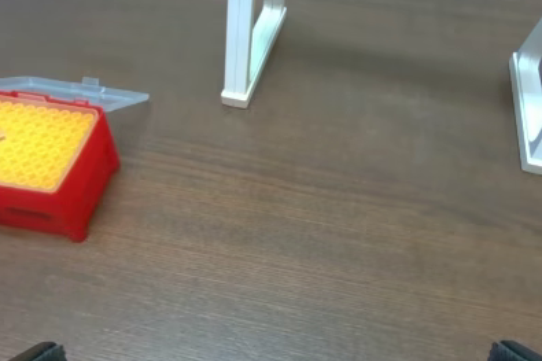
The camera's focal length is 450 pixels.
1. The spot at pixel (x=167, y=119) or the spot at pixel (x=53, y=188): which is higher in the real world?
the spot at pixel (x=53, y=188)
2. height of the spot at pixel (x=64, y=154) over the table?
5.8 centimetres
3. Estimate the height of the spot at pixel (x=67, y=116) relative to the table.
5.9 centimetres
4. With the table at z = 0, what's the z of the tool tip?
19.7 centimetres
